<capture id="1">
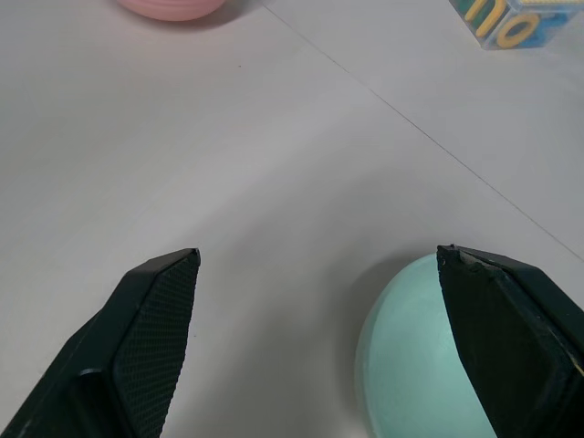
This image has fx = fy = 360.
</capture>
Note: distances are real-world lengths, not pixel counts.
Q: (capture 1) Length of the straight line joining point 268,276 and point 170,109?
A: roughly 14.1 cm
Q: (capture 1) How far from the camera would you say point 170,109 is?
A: roughly 26.1 cm
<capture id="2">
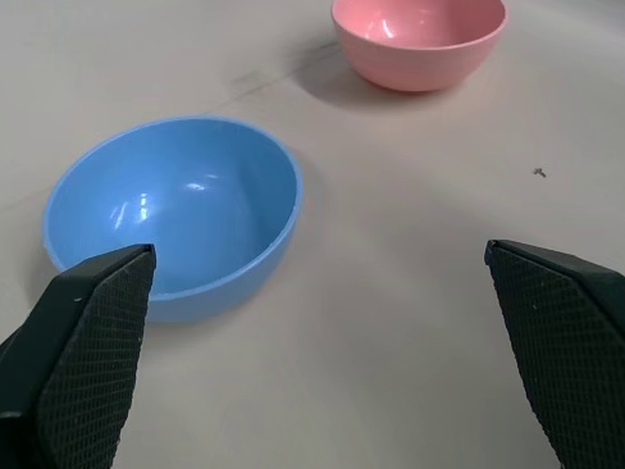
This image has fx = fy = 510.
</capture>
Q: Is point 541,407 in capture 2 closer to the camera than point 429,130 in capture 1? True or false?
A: true
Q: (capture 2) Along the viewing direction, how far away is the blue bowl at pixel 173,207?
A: roughly 30.5 cm
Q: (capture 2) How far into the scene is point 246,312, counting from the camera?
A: roughly 26.9 cm
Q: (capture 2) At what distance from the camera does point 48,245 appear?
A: roughly 23.0 cm
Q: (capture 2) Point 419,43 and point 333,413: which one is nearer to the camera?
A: point 333,413
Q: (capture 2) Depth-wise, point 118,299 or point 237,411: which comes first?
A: point 118,299
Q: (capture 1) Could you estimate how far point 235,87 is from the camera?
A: roughly 28.8 cm
